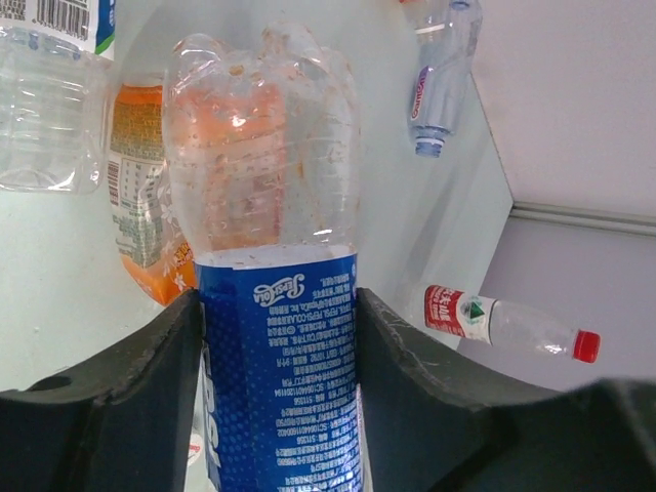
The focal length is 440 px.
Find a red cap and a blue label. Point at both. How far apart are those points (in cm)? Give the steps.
Red cap: pixel (587, 340), depth ≈ 45.4 cm
Blue label: pixel (283, 445), depth ≈ 12.3 cm
Difference across the image ≈ 31.6 cm
Depth difference = 45.4 − 12.3 = 33.1 cm
Distance = √(difference across the image² + depth difference²) = √(31.6² + 33.1²) = 45.8 cm
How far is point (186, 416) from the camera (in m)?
0.117
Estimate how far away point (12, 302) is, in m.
0.257
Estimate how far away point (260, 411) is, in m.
0.124
